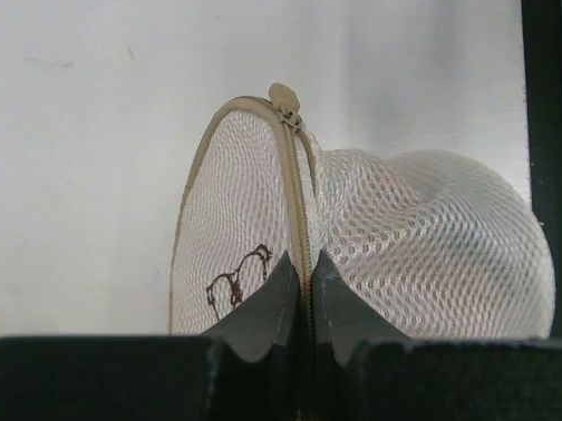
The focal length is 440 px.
<question>How far away from the viewer does the spot at (0,400) sit?</question>
<answer>I'd estimate 0.032 m.</answer>
<question>Can you tell how far the spot at (252,0) is from the camera?</question>
<answer>0.389 m or so.</answer>
<question>How far is the spot at (27,147) away from the spot at (21,378)?</question>
<answer>My estimate is 0.452 m.</answer>
<question>The spot at (27,147) is how far from the camera?</question>
<answer>The camera is 0.423 m from the spot at (27,147).</answer>
<question>What distance separates the spot at (0,400) from the spot at (252,0)?</question>
<answer>About 0.409 m.</answer>
<question>Camera-to-spot at (213,2) range?</question>
<answer>Maybe 0.399 m.</answer>
<question>Please identify which of the spot at (243,209) and the spot at (21,378) is nearest the camera.</question>
<answer>It looks like the spot at (21,378) is nearer.</answer>
